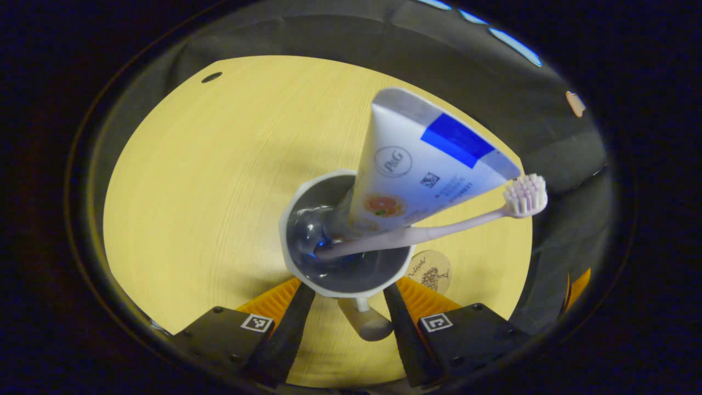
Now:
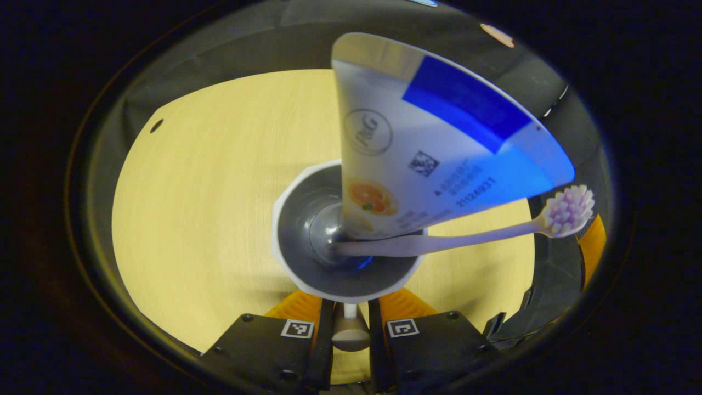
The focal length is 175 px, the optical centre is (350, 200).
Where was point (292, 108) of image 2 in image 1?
hidden
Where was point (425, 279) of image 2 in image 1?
hidden
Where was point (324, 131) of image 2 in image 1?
hidden
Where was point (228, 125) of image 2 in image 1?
[316, 107]
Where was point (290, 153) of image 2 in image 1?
hidden
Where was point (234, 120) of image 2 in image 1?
[324, 103]
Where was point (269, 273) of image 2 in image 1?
hidden
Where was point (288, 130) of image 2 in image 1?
hidden
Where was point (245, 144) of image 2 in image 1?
[338, 138]
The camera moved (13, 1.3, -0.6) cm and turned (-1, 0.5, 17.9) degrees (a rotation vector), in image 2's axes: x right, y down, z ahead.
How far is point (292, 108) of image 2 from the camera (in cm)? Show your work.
Match in image 1: hidden, so can't triangulate
Depth: about 29.5 cm
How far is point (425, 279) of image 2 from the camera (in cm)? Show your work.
Match in image 1: hidden, so can't triangulate
Depth: about 23.6 cm
